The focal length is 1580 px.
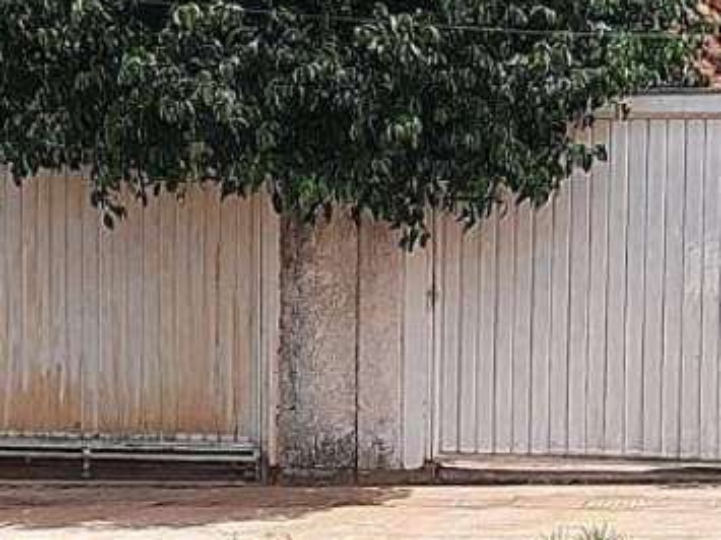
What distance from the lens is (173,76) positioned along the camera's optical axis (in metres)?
7.99

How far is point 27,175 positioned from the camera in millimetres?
8884

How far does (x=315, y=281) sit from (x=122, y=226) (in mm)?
1195

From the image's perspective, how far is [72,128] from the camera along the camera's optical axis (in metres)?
8.42

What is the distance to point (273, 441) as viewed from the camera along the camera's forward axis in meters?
9.43

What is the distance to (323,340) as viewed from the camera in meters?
9.36

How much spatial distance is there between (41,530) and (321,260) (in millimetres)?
2300

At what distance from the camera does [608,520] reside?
27.4 feet

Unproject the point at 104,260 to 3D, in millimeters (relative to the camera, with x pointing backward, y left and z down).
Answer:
(-9411, 1526, -54)

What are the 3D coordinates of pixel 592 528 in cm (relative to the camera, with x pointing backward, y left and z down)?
(-812, -117, 131)

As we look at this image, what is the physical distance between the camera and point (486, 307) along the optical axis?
30.8 ft

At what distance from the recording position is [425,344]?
30.8ft

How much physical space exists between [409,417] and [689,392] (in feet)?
5.39

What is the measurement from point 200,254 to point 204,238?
0.10 m

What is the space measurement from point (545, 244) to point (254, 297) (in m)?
1.74

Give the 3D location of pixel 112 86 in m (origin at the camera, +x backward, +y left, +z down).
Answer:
(-8.25, 1.30, -0.96)

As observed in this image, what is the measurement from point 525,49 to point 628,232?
1.51 metres

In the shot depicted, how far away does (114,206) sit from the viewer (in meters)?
8.89
